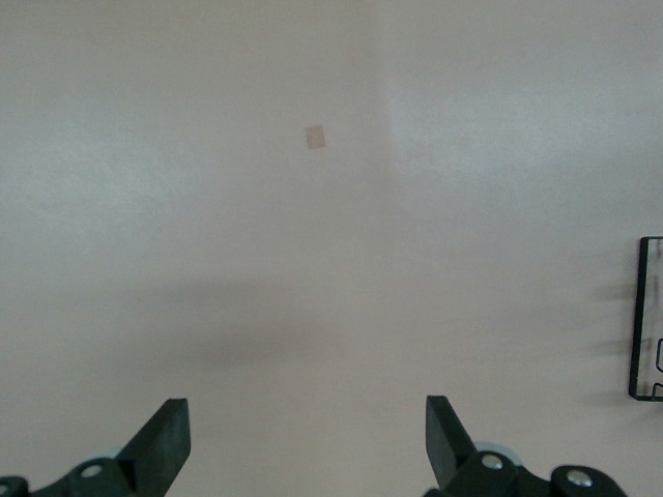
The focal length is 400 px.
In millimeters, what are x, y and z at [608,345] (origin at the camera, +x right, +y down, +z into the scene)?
(382, 129, 554)

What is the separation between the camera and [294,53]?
52.7 centimetres

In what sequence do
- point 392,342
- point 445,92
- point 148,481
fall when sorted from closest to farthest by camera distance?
point 148,481 → point 445,92 → point 392,342

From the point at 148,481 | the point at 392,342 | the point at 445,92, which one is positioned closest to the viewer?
the point at 148,481

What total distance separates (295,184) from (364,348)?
24.8cm

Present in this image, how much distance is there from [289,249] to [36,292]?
1.246 feet

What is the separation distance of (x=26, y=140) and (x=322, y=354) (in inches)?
20.21

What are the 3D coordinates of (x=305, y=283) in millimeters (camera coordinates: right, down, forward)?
(-42, 42, 563)

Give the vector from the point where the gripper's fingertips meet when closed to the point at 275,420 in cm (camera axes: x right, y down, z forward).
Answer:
(-7.8, 18.5, 42.5)

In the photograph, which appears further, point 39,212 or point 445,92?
point 39,212

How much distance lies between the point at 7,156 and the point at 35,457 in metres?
0.453

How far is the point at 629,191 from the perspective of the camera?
0.529 meters

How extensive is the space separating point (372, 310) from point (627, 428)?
0.401 m

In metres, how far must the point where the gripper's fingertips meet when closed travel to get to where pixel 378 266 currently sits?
0.400

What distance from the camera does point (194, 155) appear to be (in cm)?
54.9

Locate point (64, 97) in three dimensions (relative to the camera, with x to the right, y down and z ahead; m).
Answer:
(-0.372, -0.214, 0.547)

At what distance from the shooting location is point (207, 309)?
22.60 inches

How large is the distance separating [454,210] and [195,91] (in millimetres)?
385

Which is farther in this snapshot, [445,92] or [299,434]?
[299,434]

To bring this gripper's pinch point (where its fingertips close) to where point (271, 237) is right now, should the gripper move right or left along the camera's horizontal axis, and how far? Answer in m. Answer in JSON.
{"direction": "left", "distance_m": 0.077}

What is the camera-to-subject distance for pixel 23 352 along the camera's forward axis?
59.5 cm

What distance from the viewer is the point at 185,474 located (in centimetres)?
60.6

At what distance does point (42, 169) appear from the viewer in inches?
22.05

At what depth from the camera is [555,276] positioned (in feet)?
1.794

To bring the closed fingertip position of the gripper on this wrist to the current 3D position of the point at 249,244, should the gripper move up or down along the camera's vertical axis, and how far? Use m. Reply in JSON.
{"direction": "up", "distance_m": 0.074}

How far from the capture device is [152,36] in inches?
20.97

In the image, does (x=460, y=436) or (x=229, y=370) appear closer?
(x=460, y=436)
